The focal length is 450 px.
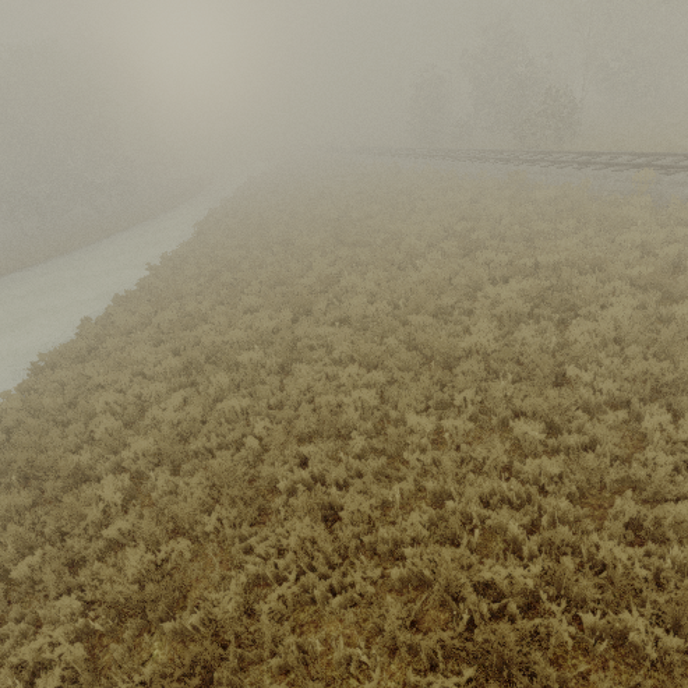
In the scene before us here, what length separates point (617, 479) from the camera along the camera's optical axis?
19.5 feet

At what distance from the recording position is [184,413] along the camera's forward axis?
8792 millimetres

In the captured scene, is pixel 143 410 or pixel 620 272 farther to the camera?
pixel 620 272

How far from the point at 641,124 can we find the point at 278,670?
32.1m

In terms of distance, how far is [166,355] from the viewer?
12.1 meters

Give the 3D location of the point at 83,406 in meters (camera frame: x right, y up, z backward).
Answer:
(-5.93, -1.45, -9.87)

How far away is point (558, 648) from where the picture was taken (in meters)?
4.36

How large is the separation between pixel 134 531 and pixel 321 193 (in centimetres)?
2577

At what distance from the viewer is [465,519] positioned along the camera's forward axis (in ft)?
19.1

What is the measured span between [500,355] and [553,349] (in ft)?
4.36

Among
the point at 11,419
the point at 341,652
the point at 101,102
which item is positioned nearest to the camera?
the point at 341,652

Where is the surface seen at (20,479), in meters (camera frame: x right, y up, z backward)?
(-6.37, -2.68, -8.41)

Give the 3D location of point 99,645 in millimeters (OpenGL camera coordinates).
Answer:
(-3061, -3782, -5237)

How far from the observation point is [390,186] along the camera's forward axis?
2548cm

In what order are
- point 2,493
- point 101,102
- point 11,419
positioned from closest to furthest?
point 2,493 → point 11,419 → point 101,102

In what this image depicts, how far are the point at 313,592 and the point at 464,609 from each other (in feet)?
5.79

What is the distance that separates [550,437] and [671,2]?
103 feet

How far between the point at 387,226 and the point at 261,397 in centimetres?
1192

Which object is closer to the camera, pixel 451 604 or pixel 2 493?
pixel 451 604

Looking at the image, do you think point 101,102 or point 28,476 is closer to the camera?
point 28,476

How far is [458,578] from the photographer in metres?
4.69

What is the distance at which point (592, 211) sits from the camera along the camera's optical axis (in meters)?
14.6

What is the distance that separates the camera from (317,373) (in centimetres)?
977
